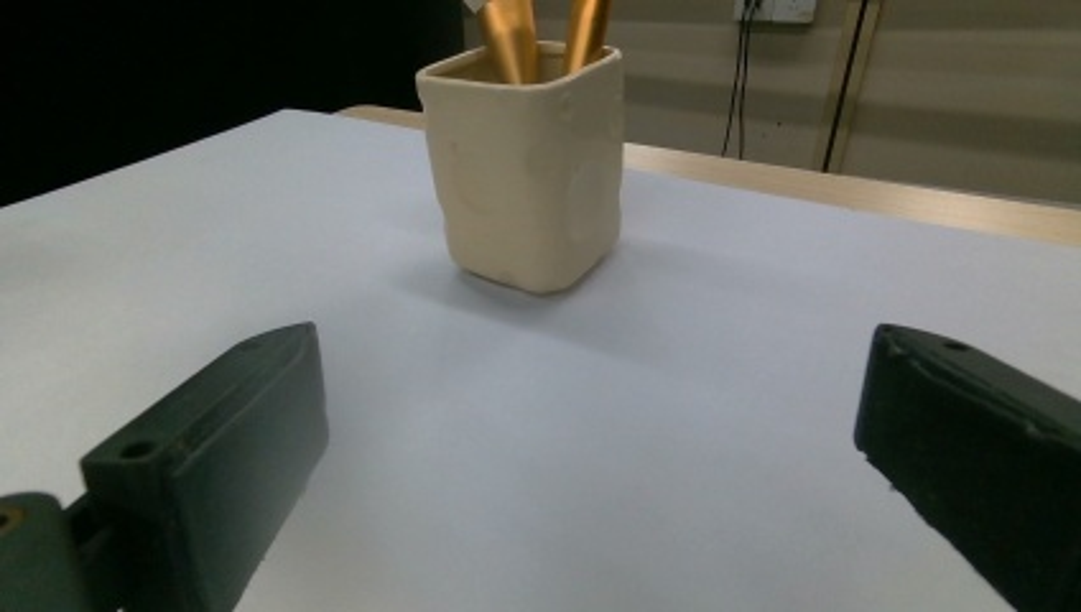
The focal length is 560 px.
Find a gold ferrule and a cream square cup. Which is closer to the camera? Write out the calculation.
Gold ferrule: at (508, 29), depth ≈ 27.7 cm
Cream square cup: at (523, 138), depth ≈ 23.6 cm
Comparison: 23.6 < 27.7
Closer: cream square cup
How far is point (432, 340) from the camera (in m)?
0.271
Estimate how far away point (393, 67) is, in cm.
118.2
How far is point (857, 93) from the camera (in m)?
1.235
